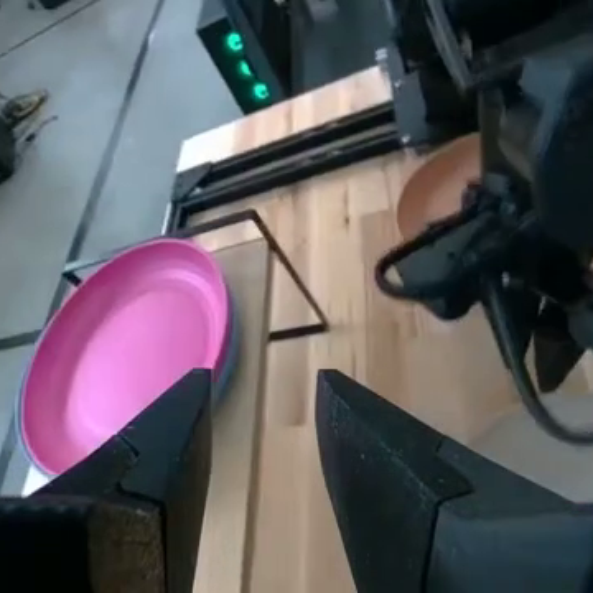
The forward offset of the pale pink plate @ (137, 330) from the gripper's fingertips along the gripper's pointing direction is 296 mm.
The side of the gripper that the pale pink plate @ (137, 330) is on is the left.
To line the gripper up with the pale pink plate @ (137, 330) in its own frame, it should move 79 mm left and 112 mm down.
